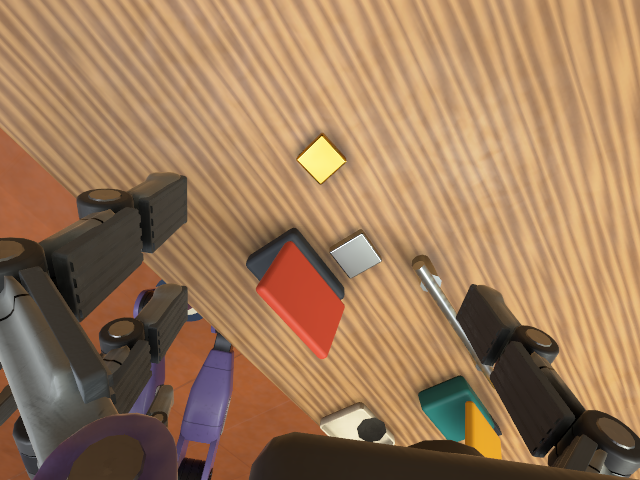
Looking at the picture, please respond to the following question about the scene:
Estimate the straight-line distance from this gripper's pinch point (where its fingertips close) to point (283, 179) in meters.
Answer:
0.30

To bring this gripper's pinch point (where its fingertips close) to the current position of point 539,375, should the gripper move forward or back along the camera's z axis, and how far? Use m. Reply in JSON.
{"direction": "back", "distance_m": 0.047}

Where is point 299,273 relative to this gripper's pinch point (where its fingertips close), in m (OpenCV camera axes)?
(-0.030, 0.024, 0.262)

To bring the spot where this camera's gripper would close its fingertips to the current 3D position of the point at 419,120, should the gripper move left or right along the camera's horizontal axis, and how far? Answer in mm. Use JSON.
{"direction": "right", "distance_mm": 116}

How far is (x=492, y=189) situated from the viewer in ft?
1.43

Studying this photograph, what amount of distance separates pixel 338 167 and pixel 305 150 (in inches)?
1.79

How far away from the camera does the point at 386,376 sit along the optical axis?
1.957 ft

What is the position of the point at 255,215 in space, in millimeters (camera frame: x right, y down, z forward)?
(-90, -34, 462)

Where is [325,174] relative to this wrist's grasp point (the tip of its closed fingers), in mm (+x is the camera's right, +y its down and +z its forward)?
(3, -99, 261)

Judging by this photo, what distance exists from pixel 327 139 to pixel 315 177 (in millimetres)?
48

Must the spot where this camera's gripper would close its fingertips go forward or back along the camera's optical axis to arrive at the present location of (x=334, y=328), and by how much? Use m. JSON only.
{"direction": "forward", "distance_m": 0.281}

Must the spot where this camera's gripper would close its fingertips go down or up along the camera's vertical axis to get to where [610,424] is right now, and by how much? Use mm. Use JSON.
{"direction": "down", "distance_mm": 34}

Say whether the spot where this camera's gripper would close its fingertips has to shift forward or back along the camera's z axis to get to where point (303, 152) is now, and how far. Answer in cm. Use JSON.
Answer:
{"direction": "forward", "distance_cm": 25.1}

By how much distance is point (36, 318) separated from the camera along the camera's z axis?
0.06 m

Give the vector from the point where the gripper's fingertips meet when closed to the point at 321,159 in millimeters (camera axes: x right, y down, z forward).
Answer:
(-2, -116, 253)

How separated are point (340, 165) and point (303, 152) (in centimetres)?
4.8

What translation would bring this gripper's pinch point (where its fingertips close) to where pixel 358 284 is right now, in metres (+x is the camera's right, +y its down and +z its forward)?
(0.055, 0.051, 0.356)

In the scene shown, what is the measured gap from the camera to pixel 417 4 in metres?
0.35

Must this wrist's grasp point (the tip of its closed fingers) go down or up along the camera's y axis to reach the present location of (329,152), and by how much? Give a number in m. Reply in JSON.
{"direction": "up", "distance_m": 0.124}

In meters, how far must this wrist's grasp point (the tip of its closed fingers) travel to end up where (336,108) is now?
0.30
